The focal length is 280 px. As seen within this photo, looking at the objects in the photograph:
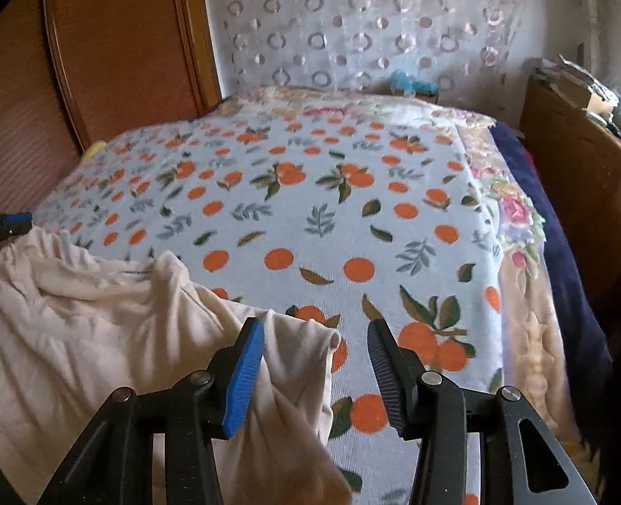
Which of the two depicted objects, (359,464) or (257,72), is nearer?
(359,464)

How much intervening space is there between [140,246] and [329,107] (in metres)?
1.141

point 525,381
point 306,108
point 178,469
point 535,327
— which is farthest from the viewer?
point 306,108

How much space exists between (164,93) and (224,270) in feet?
4.078

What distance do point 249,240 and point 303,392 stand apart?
109 mm

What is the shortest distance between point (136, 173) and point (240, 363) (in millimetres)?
316

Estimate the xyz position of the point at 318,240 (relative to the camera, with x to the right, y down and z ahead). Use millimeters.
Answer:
(5, -8, 184)

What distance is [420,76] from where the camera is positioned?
60.29 inches

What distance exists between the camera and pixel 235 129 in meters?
0.336

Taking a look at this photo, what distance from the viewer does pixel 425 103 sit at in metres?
1.124

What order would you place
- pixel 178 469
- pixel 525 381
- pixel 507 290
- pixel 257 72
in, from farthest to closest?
1. pixel 257 72
2. pixel 507 290
3. pixel 525 381
4. pixel 178 469

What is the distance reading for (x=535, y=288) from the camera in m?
0.435

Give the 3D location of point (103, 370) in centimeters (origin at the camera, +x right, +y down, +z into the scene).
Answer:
(-12.6, 7.0, 12.1)

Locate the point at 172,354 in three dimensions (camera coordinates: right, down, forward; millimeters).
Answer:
(-77, 56, 133)

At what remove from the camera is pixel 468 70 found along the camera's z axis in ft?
4.429

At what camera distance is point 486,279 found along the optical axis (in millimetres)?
157

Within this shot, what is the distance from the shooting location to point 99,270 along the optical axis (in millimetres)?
181

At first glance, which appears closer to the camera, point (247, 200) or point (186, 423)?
point (186, 423)

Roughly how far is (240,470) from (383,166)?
0.253 meters

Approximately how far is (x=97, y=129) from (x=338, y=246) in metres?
1.057

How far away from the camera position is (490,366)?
0.393 feet

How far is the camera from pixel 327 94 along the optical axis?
4.126 ft

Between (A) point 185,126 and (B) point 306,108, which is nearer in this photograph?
(A) point 185,126
